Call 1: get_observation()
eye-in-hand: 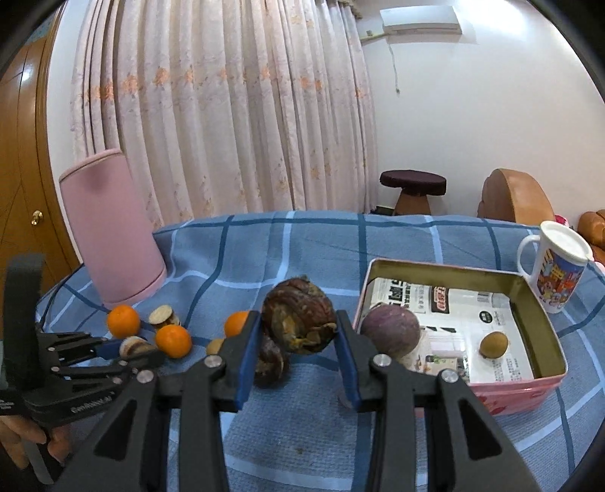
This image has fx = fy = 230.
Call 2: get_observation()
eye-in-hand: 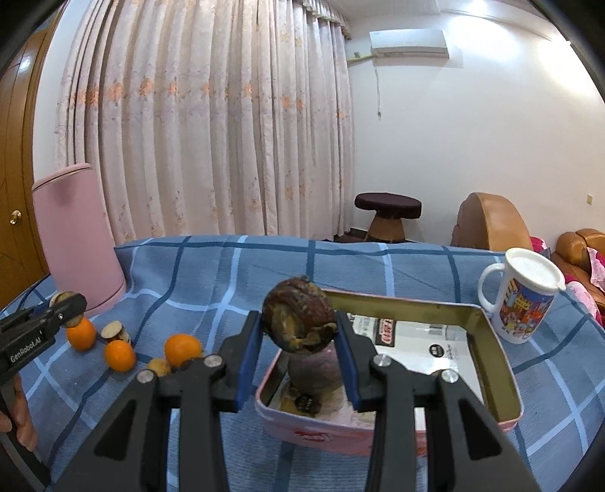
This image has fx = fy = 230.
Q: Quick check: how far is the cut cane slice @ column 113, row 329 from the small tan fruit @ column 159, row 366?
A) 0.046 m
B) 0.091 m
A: B
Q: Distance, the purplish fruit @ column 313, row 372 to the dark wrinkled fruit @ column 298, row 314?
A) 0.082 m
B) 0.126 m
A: A
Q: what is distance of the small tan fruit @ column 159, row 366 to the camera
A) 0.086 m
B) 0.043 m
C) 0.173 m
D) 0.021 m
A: C
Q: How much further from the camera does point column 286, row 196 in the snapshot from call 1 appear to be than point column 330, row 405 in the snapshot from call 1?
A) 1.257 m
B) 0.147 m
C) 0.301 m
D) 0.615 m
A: A
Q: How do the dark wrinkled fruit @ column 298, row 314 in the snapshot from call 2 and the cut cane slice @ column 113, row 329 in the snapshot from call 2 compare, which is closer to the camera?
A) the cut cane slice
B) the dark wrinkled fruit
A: B
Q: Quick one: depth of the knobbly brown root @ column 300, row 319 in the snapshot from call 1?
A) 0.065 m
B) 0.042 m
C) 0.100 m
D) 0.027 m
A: C
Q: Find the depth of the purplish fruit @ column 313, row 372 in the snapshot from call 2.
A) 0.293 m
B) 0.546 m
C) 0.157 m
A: C
